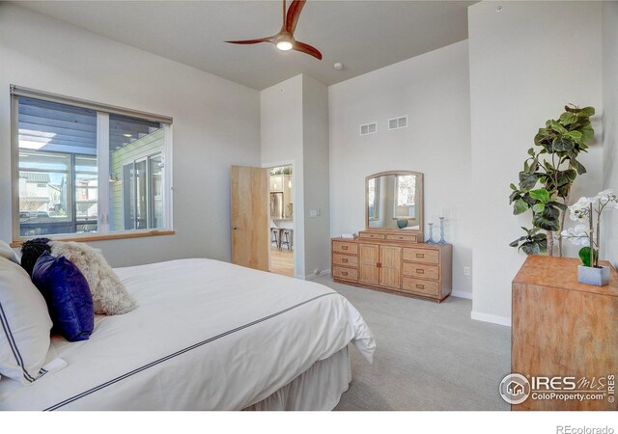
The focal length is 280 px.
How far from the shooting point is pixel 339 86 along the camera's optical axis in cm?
505

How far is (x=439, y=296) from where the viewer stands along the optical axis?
3.54 m

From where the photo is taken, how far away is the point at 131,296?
5.31 feet

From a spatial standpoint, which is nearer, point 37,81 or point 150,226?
point 37,81

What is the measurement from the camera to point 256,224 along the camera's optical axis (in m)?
5.00

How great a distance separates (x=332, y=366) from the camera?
5.68ft

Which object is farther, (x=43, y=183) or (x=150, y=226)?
(x=150, y=226)

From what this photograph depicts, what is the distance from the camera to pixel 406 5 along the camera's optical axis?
304cm

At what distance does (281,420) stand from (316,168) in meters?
4.19

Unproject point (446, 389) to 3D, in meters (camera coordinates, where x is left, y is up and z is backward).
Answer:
(-0.90, -1.13, -1.87)

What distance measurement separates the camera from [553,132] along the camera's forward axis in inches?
92.4

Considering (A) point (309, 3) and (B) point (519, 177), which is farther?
(A) point (309, 3)

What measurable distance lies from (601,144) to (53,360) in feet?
12.7

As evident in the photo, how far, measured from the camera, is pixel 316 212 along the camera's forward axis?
4.94 metres

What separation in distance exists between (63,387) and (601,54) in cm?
410

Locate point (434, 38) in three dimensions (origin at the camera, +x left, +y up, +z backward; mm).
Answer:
(-1604, 2298, -3652)

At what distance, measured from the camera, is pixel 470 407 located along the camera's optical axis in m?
1.71

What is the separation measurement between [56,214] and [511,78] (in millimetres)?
5107

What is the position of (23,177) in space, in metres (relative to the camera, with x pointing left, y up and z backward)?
(3.06, 0.42, -3.05)

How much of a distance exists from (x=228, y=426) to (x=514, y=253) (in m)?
3.01

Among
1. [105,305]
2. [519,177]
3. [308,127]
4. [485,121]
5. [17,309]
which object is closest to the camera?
[17,309]

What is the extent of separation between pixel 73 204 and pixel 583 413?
460cm

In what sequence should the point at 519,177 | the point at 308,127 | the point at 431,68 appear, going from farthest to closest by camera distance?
1. the point at 308,127
2. the point at 431,68
3. the point at 519,177
